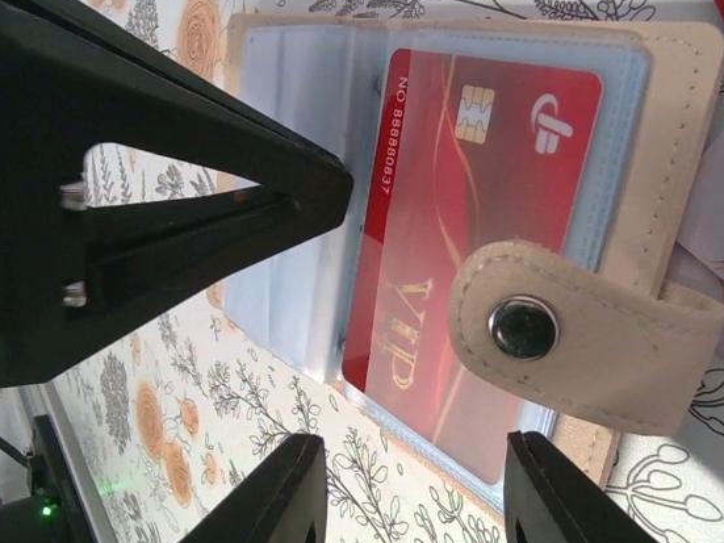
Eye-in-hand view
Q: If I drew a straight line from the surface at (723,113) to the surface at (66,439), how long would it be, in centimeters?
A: 50.8 cm
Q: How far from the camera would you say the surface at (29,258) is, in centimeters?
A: 10.1 cm
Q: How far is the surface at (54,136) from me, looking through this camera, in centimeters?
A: 9.2 cm
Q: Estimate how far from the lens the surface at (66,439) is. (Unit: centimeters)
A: 46.9 cm
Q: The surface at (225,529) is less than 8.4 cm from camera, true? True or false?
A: True
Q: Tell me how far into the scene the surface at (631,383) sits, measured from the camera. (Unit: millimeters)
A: 76 mm
